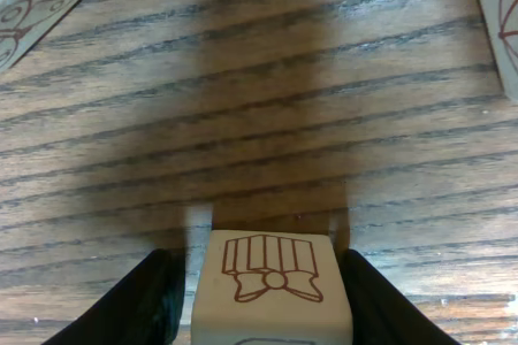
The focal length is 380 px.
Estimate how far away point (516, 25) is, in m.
0.068
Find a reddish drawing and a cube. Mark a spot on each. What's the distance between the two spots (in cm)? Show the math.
Reddish drawing: at (267, 260), depth ~ 8.4 cm
Cube: at (271, 297), depth ~ 7.3 cm
Difference in the image plane ~ 0.4 cm
Depth difference = 8.4 - 7.3 = 1.1 cm
Distance = sqrt(difference in the image plane**2 + depth difference**2) = sqrt(0.4**2 + 1.1**2) = 1.2 cm
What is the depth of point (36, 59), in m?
0.084
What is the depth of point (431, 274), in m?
0.098
